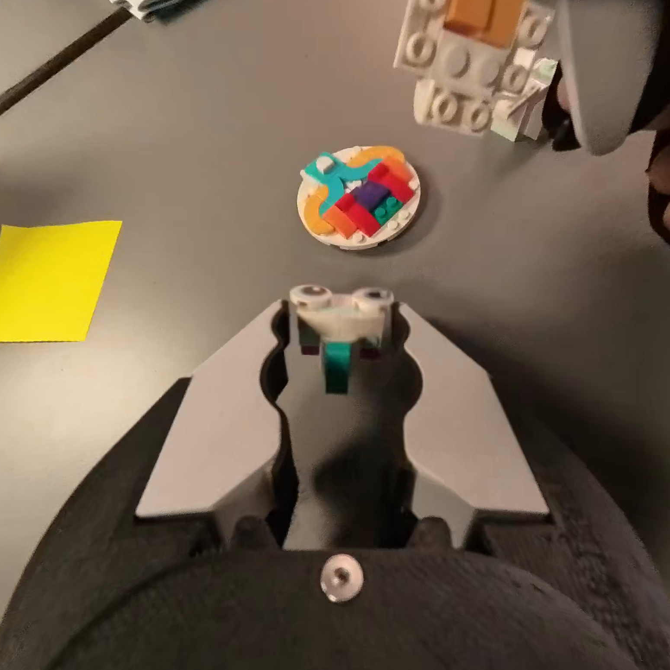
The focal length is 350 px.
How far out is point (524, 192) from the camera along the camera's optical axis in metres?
0.177

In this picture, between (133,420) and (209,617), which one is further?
(133,420)

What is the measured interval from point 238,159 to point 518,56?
176 mm

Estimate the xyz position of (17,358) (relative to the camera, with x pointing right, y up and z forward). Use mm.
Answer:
(-166, -13, 188)

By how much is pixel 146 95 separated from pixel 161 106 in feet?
0.065

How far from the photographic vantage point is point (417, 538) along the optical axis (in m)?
0.057

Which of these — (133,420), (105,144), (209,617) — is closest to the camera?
(209,617)

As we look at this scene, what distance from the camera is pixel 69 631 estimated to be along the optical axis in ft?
0.158

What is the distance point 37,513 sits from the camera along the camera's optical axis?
155 millimetres

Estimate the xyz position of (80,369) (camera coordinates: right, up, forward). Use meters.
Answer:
(-0.128, -0.018, 0.180)

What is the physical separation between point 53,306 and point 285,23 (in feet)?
0.838

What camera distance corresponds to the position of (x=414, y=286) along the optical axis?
0.549 ft

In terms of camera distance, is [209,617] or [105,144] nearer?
[209,617]

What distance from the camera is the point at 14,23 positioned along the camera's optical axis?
12.95 inches

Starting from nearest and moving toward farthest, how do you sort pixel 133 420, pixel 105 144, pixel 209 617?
1. pixel 209 617
2. pixel 133 420
3. pixel 105 144

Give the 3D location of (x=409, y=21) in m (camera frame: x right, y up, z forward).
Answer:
(0.015, 0.062, 0.069)

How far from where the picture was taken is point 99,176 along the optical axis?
9.17 inches

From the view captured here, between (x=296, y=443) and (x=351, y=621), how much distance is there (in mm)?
106

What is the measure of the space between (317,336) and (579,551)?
3.66 inches

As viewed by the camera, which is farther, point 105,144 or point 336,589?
point 105,144

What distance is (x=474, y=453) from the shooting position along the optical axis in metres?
0.072

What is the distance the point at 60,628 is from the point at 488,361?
0.147 m

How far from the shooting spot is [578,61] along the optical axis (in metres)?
0.094
